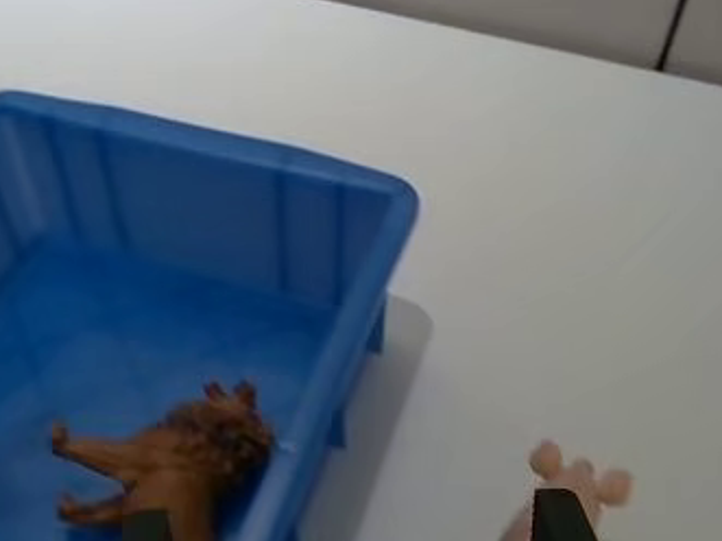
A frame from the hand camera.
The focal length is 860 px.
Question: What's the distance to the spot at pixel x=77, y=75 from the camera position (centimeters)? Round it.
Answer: Estimated at 47 cm.

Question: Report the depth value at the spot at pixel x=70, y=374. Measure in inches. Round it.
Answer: 13 in from the camera.

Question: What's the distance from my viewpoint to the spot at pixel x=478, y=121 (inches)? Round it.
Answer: It's roughly 18 in from the lens.

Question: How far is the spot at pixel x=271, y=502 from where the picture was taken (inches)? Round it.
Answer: Approximately 9 in.

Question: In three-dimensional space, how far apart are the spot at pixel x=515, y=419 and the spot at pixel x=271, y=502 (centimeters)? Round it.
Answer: It comes to 13 cm.

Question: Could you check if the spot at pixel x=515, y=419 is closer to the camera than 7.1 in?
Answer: No

